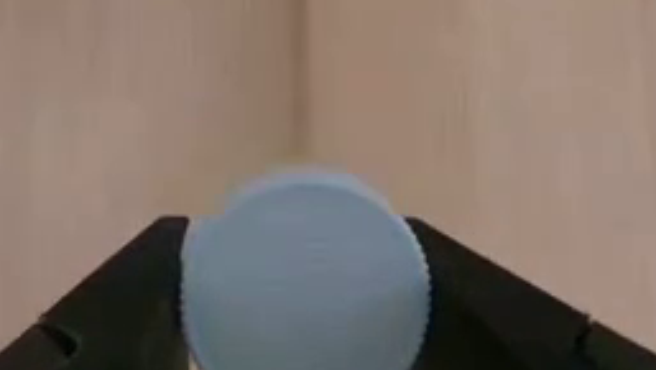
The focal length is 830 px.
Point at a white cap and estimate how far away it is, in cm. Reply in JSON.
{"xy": [307, 269], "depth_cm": 8.5}
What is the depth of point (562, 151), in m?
0.22
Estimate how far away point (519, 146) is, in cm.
22.2
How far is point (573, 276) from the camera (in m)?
0.22
